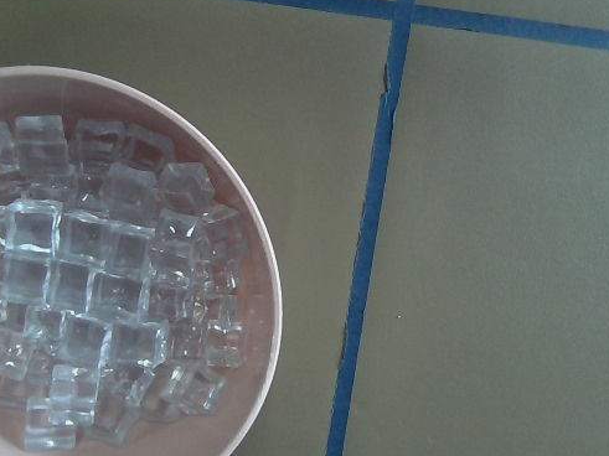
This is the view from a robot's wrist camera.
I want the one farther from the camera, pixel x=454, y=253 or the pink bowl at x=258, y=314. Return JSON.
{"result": "pixel x=454, y=253"}
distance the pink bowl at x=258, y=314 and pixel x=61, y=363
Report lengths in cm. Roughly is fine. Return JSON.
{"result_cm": 11}
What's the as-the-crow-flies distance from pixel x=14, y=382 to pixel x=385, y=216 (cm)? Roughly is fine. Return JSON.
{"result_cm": 22}
